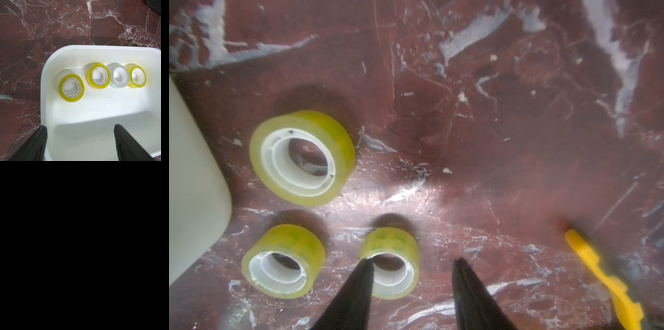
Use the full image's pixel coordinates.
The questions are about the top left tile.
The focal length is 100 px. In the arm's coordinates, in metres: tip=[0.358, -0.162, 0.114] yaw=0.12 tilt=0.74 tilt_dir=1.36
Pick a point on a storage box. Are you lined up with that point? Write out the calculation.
Storage box: at (107, 47)
Going straight down, the gripper lands at: (66, 113)
Offset right in the image ≈ 0.055 m
Offset up in the image ≈ 0.102 m
Image right, in the arm's axes = (cos(yaw), sin(yaw)) = (cos(0.12), sin(0.12)) = (0.993, 0.120)
Image up, in the arm's axes = (-sin(yaw), cos(yaw)) = (-0.120, 0.993)
Move = offset right * image right + offset up * image up = 0.055 * (0.993, 0.120) + 0.102 * (-0.120, 0.993) = (0.042, 0.108) m
New position = tip + move = (0.358, -0.162) + (0.042, 0.108) = (0.400, -0.054) m
Length of the move = sqrt(0.042^2 + 0.108^2) = 0.116 m
Lined up (within 0.02 m)? 0.116 >= 0.02, so no
